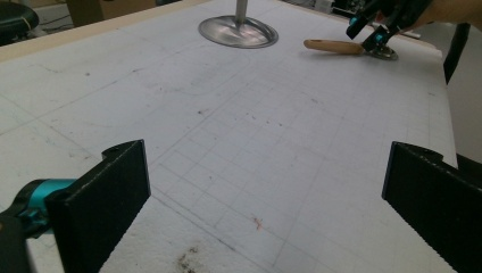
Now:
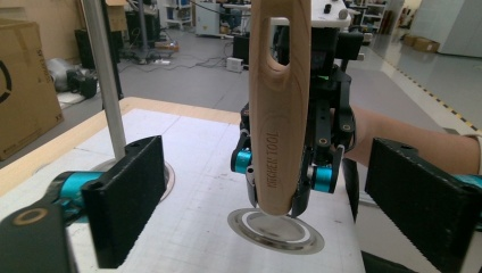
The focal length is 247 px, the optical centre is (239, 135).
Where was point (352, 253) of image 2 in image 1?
[442, 112]
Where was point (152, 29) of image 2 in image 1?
out of view
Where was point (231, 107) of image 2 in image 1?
hidden
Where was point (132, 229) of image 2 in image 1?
on the gripper
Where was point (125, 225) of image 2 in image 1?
on the gripper
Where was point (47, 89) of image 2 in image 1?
out of view
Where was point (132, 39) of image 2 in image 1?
out of view
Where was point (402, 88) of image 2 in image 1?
out of view
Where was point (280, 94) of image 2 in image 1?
out of view
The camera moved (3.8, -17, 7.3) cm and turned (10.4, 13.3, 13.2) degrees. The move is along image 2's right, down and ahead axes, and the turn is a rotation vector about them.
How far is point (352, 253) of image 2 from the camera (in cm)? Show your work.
Same point in image 1: (442, 112)
Lens distortion: small
Without the rotation = (442, 112) rotated by (-10.4, -13.3, -13.2) degrees = (355, 124)
Parallax in y = 124 - 253 = -129 px
Pixels from centre = 124 - 135 = -11 px
Depth = (focal length * move down - pixels from centre * move ahead) / parallax = (247 * (-17) - (-11) * 7.3) / (-129) = (-4199 - (-80.3)) / (-129) = -4118.7 / (-129) = 31.9 cm
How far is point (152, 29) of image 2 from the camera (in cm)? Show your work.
Same point in image 1: out of view, so can't triangulate
Estimated depth: about 346.5 cm
